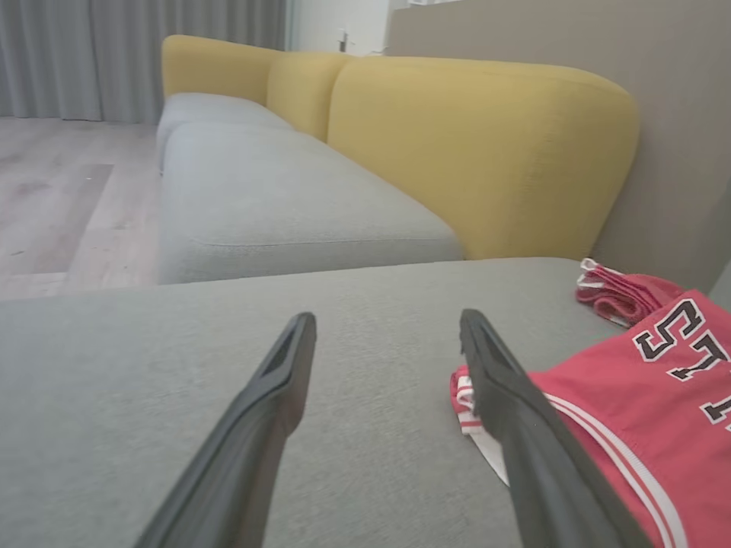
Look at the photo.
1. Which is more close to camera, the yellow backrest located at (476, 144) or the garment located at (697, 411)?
I'd say the garment.
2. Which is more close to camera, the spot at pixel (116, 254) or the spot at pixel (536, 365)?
I'd say the spot at pixel (536, 365).
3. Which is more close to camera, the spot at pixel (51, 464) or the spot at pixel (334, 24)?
I'd say the spot at pixel (51, 464).
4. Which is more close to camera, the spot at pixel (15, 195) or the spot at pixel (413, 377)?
I'd say the spot at pixel (413, 377).
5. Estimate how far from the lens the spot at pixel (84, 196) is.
The depth is 159.2 centimeters.
